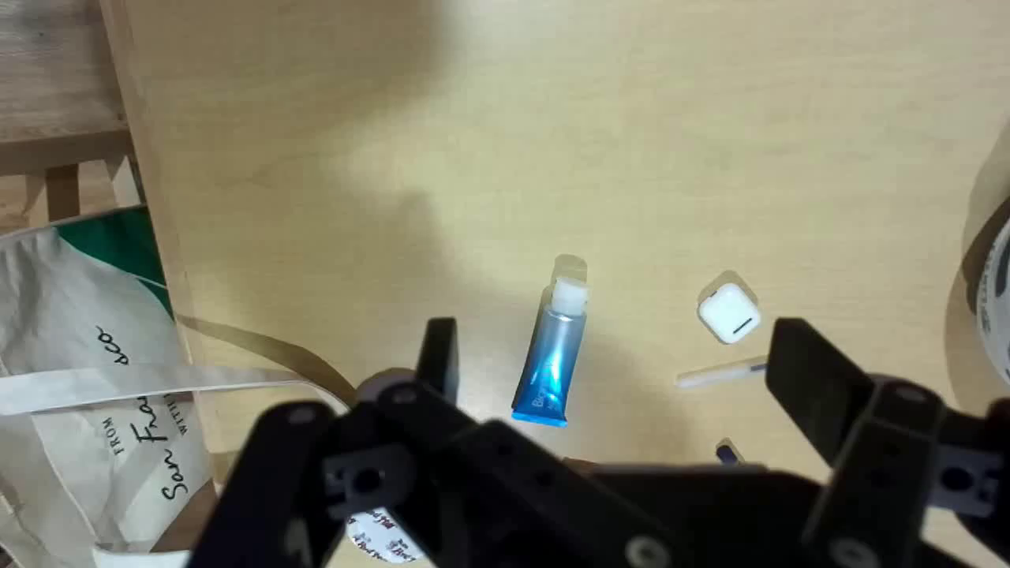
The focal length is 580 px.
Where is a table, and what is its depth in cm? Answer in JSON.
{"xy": [671, 158], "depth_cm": 50.1}
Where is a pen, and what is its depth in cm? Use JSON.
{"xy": [714, 375], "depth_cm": 57.1}
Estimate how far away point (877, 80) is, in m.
0.49
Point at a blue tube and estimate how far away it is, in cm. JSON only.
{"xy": [552, 356], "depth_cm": 53.1}
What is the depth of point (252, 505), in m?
0.09
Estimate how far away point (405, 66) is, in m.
0.47
